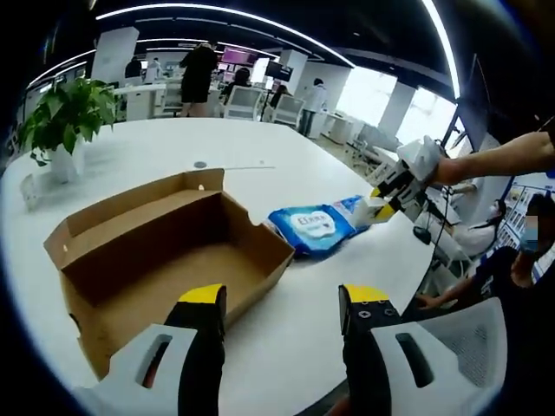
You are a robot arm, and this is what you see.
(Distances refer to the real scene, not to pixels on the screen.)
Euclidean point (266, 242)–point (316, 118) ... 4068 mm
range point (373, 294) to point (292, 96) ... 3360 mm
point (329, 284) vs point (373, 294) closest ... Point (373, 294)
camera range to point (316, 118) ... 3714 mm
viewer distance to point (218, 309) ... 75 mm
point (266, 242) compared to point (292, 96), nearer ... Point (266, 242)
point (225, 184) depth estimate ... 452 mm
